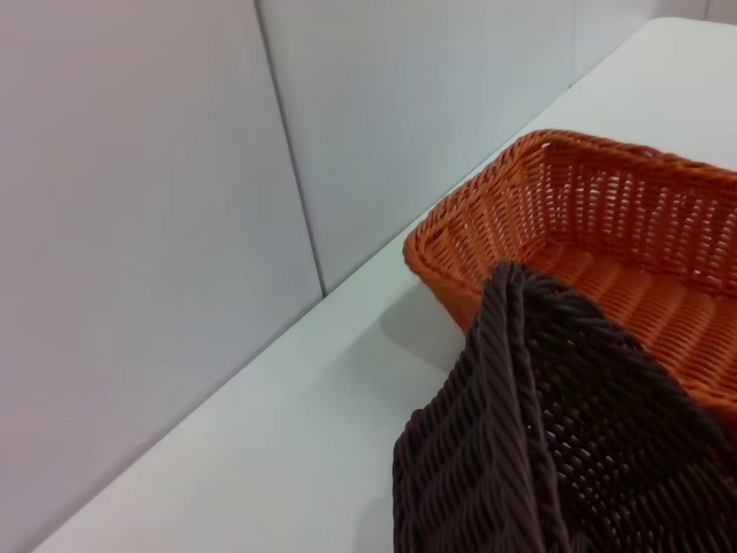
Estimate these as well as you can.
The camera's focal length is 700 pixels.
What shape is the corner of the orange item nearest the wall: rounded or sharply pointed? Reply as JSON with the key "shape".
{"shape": "rounded"}
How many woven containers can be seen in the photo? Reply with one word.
Two
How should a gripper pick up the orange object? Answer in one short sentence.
Grip it firmly by its rim and lift it while keeping it level.
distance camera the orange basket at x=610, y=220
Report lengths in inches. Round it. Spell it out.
twenty-three inches
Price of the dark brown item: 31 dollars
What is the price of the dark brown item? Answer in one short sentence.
The dark brown item costs 31 dollars.
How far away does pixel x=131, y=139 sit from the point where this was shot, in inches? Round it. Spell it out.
sixteen inches
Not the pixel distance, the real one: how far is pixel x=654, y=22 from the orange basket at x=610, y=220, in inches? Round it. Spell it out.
twenty inches
